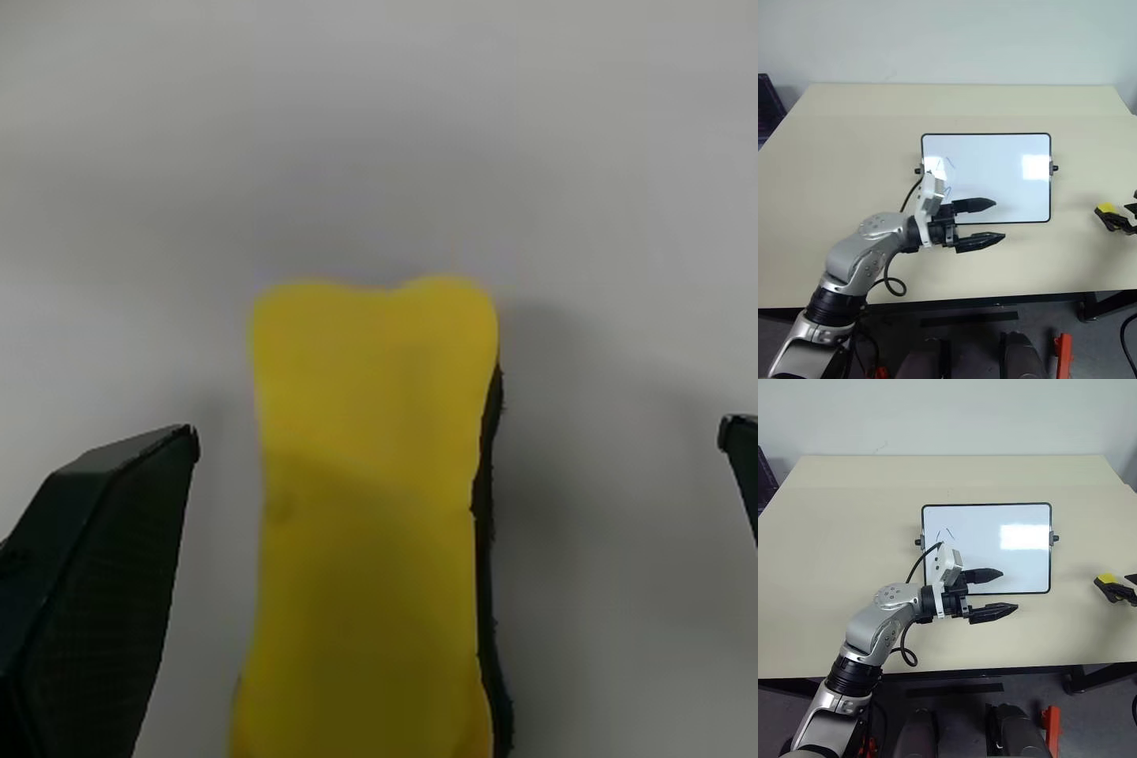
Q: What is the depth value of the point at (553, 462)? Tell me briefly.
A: Looks like 12.0 centimeters.
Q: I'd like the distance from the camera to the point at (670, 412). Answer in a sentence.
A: Its depth is about 12.2 centimeters.
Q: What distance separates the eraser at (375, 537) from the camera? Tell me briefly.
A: 9.9 centimeters, roughly.
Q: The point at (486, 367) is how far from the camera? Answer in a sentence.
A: The point at (486, 367) sits about 10.8 centimeters away.
